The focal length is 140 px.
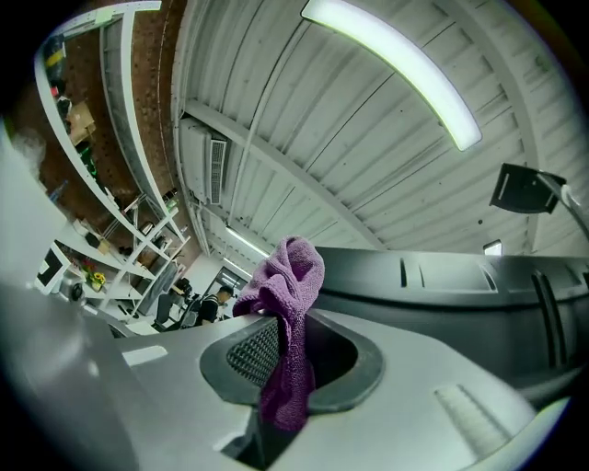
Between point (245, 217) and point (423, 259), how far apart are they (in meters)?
2.784

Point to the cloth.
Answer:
(287, 303)

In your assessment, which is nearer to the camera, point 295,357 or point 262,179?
point 295,357

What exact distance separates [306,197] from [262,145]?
31.16 inches

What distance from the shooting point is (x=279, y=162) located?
1.278 metres

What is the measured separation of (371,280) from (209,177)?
229.2 cm

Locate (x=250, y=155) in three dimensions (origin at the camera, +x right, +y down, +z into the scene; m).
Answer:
(-0.546, -1.035, 1.549)

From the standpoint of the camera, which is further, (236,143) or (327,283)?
(236,143)

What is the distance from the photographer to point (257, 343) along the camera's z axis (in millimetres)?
66

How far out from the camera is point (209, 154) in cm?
142.5

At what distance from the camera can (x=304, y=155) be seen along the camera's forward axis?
4.325ft

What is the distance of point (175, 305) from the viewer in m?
3.545

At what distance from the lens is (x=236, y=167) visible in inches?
70.15

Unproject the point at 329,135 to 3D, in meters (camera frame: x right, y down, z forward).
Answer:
(0.317, -0.922, 1.059)

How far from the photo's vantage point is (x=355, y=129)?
3.063 feet

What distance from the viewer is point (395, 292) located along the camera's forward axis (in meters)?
0.164

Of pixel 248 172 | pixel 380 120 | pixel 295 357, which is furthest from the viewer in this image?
pixel 248 172

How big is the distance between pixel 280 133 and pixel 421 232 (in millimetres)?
1917
